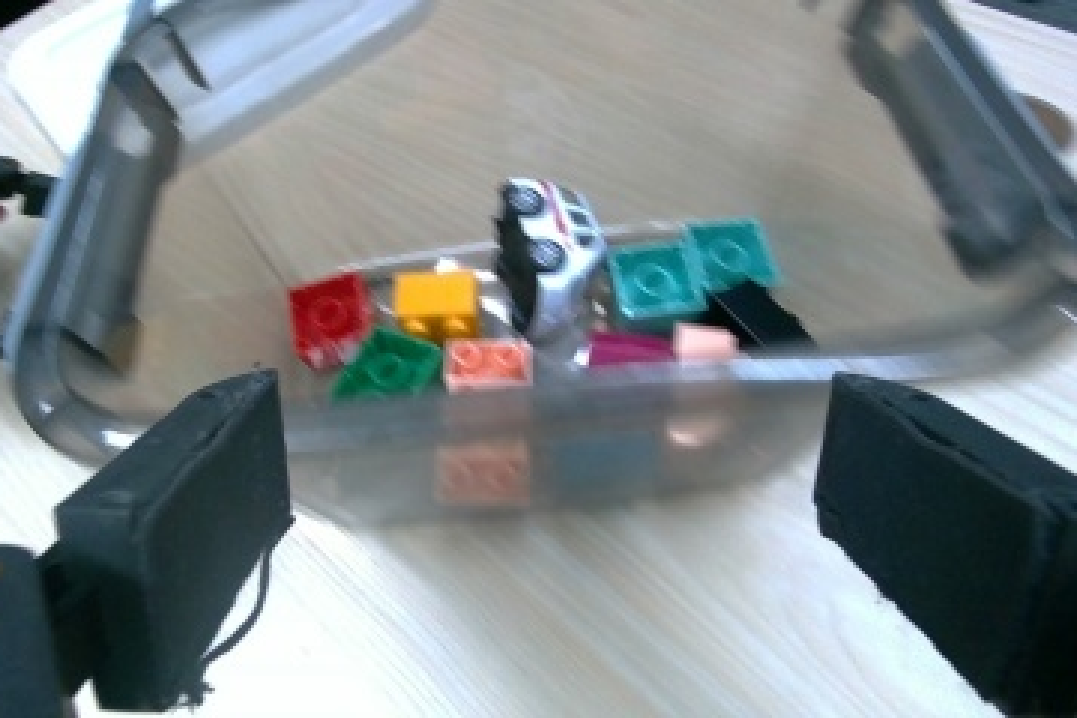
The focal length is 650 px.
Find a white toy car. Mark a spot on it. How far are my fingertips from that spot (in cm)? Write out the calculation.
Where the fingertips would meet: pixel (544, 396), depth ≈ 11.2 cm
White toy car: pixel (551, 246), depth ≈ 24.8 cm
Ahead = object depth - fingertip depth = 24.8 - 11.2 = 13.6 cm
Right of the fingertips ≈ 1.4 cm
Down from the fingertips ≈ -4.9 cm
Distance = sqrt(ahead^2 + right^2 + down^2) = sqrt(13.6^2 + 1.4^2 + (-4.9)^2) = 14.5 cm
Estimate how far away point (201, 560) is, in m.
0.071
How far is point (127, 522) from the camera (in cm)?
6.0
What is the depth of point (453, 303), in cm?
25.3
